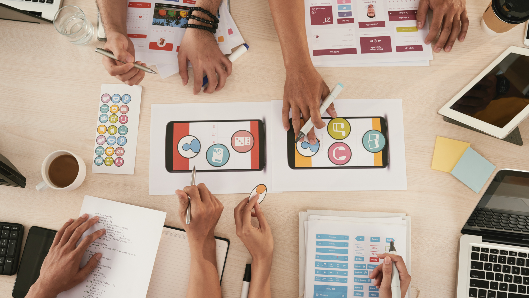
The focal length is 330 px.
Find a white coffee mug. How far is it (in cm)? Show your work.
Location: (47, 176)
Endpoints: (35, 186), (85, 167)
Apparent size = sqrt((85 - 35)^2 + (186 - 167)^2) = 53 px
True size ≈ 11.3 cm
Depth = focal length * true size / apparent size = 330 * 11.3 / 53 = 70.4 cm
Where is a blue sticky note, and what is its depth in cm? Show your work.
Location: (473, 169)
Endpoints: (463, 154), (484, 184)
Apparent size = sqrt((484 - 463)^2 + (184 - 154)^2) = 37 px
True size ≈ 7.8 cm
Depth = focal length * true size / apparent size = 330 * 7.8 / 37 = 69.6 cm
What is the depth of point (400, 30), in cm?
72.9
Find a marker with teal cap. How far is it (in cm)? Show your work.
Location: (321, 110)
Endpoints: (295, 142), (341, 83)
Apparent size = sqrt((341 - 295)^2 + (142 - 83)^2) = 75 px
True size ≈ 15.5 cm
Depth = focal length * true size / apparent size = 330 * 15.5 / 75 = 68.2 cm
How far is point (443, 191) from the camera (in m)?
0.681
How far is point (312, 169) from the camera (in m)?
0.691
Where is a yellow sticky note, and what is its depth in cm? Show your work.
Location: (447, 153)
Endpoints: (433, 169), (459, 140)
Apparent size = sqrt((459 - 433)^2 + (169 - 140)^2) = 39 px
True size ≈ 8.2 cm
Depth = focal length * true size / apparent size = 330 * 8.2 / 39 = 69.4 cm
